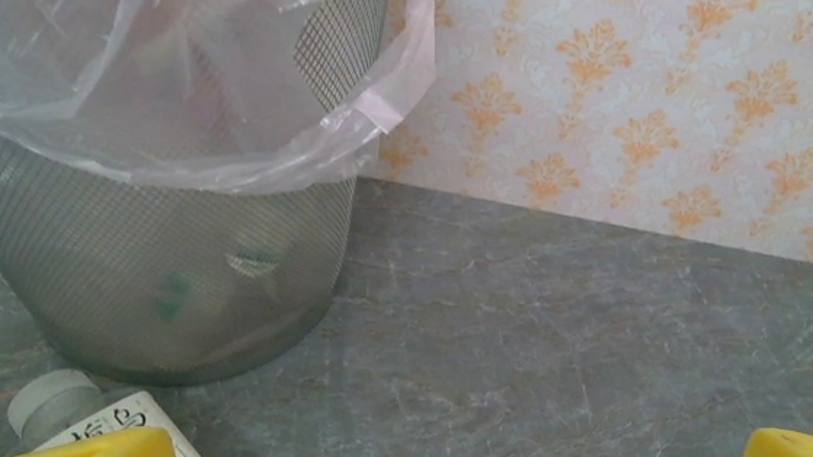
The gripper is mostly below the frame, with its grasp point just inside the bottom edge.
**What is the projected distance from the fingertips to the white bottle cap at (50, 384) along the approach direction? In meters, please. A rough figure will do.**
0.17 m.

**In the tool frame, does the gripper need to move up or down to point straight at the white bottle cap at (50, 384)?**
Down.

